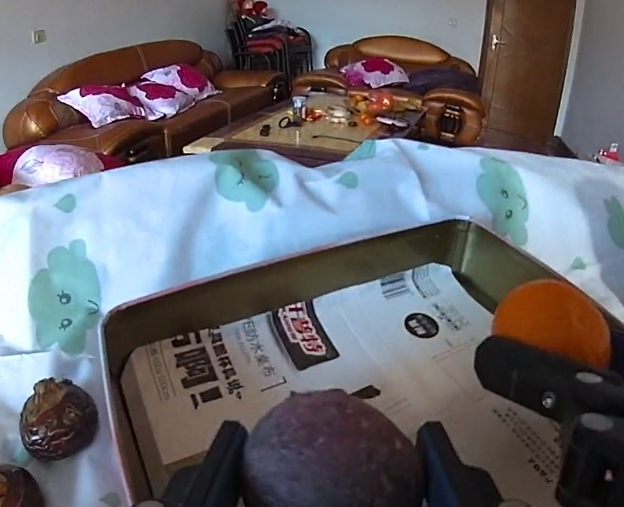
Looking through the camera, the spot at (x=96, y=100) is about 1.97 m away.
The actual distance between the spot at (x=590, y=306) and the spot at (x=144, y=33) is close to 3.64 m.
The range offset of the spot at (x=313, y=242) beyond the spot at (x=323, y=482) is 0.14 m.
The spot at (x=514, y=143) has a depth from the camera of 3.59 m.
